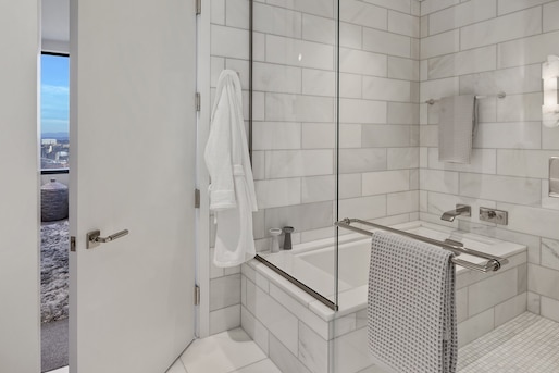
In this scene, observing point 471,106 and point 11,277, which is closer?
point 471,106

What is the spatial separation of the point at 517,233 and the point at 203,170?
1570 millimetres

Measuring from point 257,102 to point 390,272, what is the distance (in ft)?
4.33

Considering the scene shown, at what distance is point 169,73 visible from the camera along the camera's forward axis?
1.74 metres

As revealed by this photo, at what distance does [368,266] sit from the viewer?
1323mm

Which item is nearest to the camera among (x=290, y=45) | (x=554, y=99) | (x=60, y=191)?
(x=554, y=99)

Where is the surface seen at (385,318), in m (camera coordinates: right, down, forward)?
(0.37, 0.46, 1.19)

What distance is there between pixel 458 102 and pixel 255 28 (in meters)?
1.45

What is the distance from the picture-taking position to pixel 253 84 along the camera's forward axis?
2.10 m

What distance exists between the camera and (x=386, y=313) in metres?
1.18

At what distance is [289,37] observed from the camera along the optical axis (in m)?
1.76

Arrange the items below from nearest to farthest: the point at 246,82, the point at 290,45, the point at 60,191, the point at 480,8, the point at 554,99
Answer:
the point at 554,99
the point at 480,8
the point at 290,45
the point at 246,82
the point at 60,191

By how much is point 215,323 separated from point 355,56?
5.74 feet

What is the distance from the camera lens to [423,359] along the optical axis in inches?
41.2

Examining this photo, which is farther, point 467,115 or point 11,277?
point 11,277

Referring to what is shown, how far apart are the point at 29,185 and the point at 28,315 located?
468 mm

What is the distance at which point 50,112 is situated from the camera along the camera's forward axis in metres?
3.60

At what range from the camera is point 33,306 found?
49.7 inches

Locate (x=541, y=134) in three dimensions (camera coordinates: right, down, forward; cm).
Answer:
(67, -13, 84)

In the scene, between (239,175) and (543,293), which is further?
(239,175)

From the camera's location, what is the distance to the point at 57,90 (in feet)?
12.2

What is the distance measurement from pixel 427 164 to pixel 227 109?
3.58ft

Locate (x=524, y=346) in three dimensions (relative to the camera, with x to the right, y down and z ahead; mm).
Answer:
(684, 444, 943)
